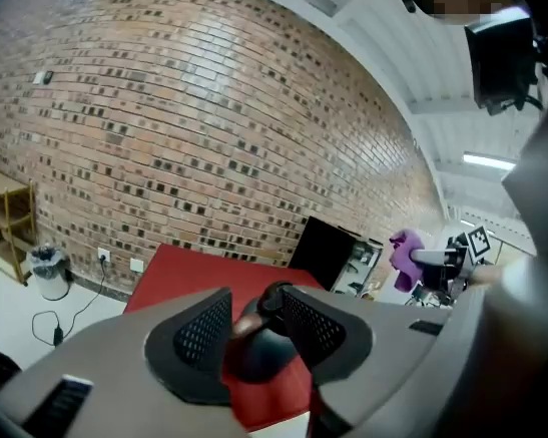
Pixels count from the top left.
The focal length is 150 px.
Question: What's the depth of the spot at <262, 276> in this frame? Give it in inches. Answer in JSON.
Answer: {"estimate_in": 26.1}

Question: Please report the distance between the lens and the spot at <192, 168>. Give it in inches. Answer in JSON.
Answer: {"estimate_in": 27.4}

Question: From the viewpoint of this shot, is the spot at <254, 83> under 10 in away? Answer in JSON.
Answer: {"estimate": false}

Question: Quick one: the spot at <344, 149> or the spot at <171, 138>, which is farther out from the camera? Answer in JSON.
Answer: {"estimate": "spot at <344, 149>"}

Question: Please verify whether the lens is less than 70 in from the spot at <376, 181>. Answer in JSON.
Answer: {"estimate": true}

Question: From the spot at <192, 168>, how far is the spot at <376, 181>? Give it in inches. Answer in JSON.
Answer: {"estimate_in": 61.3}

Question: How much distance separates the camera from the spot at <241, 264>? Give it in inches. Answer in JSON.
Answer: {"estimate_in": 27.1}

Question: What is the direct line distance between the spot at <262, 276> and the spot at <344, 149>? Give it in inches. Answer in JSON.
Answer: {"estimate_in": 41.3}

